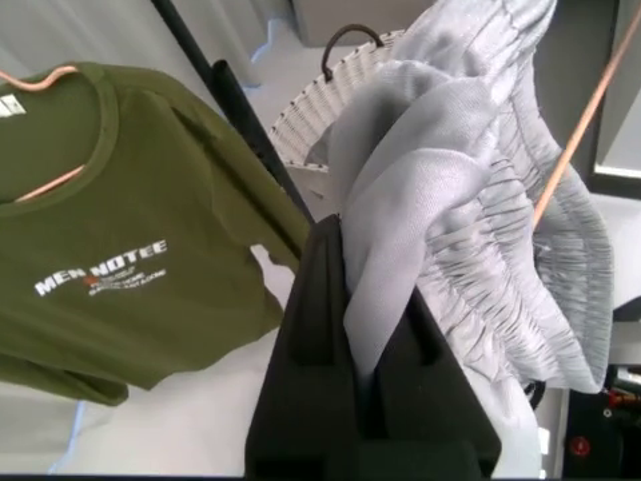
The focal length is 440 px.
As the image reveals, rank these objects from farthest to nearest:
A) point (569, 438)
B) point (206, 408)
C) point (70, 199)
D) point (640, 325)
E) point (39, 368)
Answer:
point (206, 408), point (640, 325), point (569, 438), point (39, 368), point (70, 199)

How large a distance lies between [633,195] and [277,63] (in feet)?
4.44

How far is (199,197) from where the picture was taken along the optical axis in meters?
0.44

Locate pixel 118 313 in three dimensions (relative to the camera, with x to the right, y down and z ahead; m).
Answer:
(-0.268, 0.097, 0.566)

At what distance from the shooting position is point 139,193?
1.355ft

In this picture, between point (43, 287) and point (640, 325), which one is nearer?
point (43, 287)

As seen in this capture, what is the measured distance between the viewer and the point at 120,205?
416 mm

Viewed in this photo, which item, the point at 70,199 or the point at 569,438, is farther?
the point at 569,438

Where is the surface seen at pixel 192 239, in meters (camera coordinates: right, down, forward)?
(-0.147, -0.001, 0.499)

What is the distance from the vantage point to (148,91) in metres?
0.34

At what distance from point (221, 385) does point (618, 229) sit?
44.41 inches

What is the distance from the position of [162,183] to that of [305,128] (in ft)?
2.21

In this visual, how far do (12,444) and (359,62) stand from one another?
1.29 meters

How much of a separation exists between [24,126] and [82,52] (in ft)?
2.65

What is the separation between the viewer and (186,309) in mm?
616

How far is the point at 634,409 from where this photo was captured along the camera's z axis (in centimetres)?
72.4

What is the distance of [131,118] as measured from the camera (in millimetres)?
349

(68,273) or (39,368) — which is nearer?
(68,273)

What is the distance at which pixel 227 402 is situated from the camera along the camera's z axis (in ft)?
3.81

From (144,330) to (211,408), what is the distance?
63.7 centimetres

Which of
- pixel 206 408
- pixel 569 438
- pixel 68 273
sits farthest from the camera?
pixel 206 408

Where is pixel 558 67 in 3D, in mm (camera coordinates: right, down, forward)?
(788, -573, 1459)

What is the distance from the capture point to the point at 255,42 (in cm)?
177.5
